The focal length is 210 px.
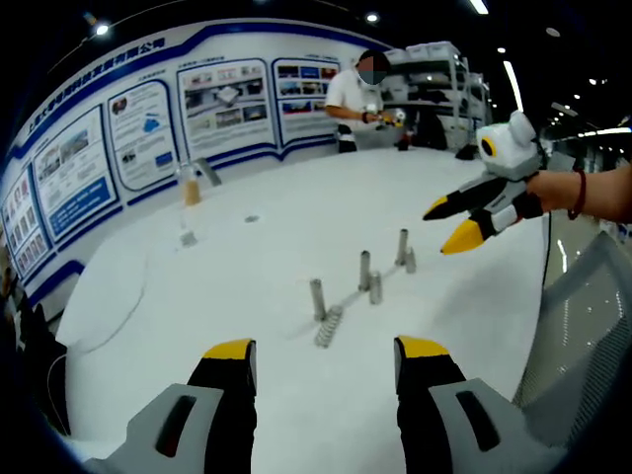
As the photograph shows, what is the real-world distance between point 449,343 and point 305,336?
0.16m

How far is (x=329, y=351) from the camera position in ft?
0.66

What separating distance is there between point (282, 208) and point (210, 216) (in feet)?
0.77

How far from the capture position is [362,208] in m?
0.50

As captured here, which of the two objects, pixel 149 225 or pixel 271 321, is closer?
pixel 271 321

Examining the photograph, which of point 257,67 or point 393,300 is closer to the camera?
point 393,300

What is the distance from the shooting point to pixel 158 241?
1.573 feet

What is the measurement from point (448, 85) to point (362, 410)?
4368 millimetres

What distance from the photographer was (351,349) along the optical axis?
20.0 cm

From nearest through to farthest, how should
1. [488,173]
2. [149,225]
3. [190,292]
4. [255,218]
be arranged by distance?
1. [488,173]
2. [190,292]
3. [255,218]
4. [149,225]

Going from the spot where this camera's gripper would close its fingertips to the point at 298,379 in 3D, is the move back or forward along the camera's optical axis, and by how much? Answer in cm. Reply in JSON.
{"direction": "forward", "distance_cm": 5.8}

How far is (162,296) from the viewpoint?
28.3 cm

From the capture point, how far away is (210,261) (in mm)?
368

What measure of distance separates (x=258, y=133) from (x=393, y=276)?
87.03 inches

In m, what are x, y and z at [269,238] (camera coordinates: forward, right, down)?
(0.420, -0.106, -0.008)

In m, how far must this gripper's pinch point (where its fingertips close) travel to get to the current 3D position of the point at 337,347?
0.10

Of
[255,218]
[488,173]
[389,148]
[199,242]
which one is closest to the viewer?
[488,173]

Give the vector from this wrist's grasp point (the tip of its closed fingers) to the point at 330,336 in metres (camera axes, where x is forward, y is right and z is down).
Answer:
(0.100, 0.007, 0.045)

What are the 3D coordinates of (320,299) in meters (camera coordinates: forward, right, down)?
(0.218, -0.001, 0.061)

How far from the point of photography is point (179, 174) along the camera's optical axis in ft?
2.10

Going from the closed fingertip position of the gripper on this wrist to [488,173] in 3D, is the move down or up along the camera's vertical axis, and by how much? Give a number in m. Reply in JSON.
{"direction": "up", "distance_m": 0.154}

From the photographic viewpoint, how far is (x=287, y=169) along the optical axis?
101.5cm

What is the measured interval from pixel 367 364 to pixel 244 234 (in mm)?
370

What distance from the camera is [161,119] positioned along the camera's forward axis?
1285 mm

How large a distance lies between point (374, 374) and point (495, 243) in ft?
1.18

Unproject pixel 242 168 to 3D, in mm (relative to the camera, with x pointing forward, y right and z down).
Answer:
(2042, -845, -792)

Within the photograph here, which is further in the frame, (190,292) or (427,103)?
(427,103)
